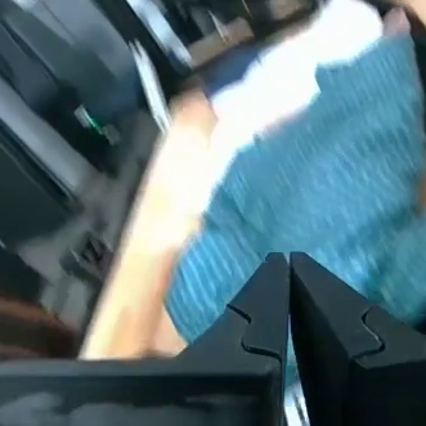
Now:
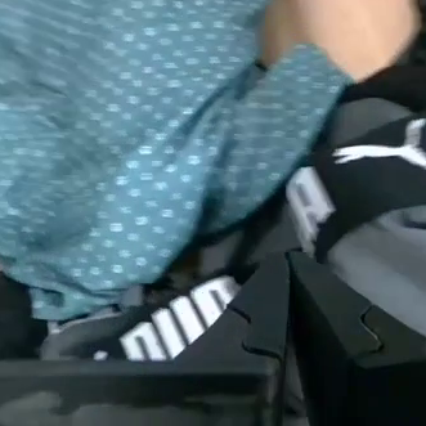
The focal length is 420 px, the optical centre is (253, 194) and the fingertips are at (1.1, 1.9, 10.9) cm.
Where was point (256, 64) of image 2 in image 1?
[413, 210]
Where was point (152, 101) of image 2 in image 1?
[327, 224]
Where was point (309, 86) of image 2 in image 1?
out of view
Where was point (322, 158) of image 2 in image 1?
out of view
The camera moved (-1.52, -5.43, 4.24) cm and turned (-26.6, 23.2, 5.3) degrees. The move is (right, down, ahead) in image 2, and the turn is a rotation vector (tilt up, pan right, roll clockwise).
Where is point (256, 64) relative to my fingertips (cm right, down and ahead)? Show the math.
Same point in image 1: (413, 210)
Lens distortion: small
Without the rotation = (413, 210) rotated by (26.6, -23.2, -5.3) degrees = (231, -1)
Disparity in y = -1 − 64 = -65 px
Pixels from centre = -1 − 194 = -195 px
Depth = (focal length × move down − pixels from centre × move ahead) ÷ disparity = (420 × (-5.43) − (-195) × 4.24) ÷ (-65) = (-2280.6 − (-826.8)) ÷ (-65) = -1453.8 ÷ (-65) = 22.4 cm
Right of the camera = (x − centre x) × depth ÷ focal length = (256 − 253) × 22.4 ÷ 420 = 0.2 cm
Down from the camera = (y − centre y) × depth ÷ focal length = (64 − 194) × 22.4 ÷ 420 = -6.9 cm
From the fingertips = (right, down, depth) − fingertips = (0.2, -6.9, 22.4) − (1.1, 1.9, 10.9) = (-0.9, -8.8, 11.5) cm
Between the fingers? no
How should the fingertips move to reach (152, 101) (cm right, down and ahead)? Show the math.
Same point in image 1: (327, 224)
Lens distortion: small
Without the rotation = (327, 224) rotated by (26.6, -23.2, -5.3) degrees = (143, 17)
Disparity in y = 17 − 101 = -84 px
Pixels from centre = 17 − 194 = -177 px
Depth = (focal length × move down − pixels from centre × move ahead) ÷ disparity = (420 × (-5.43) − (-177) × 4.24) ÷ (-84) = (-2280.6 − (-750.48)) ÷ (-84) = -1530.12 ÷ (-84) = 18.2 cm
Right of the camera = (x − centre x) × depth ÷ focal length = (152 − 253) × 18.2 ÷ 420 = -4.4 cm
Down from the camera = (y − centre y) × depth ÷ focal length = (101 − 194) × 18.2 ÷ 420 = -4.0 cm
From the fingertips = (right, down, depth) − fingertips = (-4.4, -4.0, 18.2) − (1.1, 1.9, 10.9) = (-5.5, -5.9, 7.3) cm
Between the fingers? no
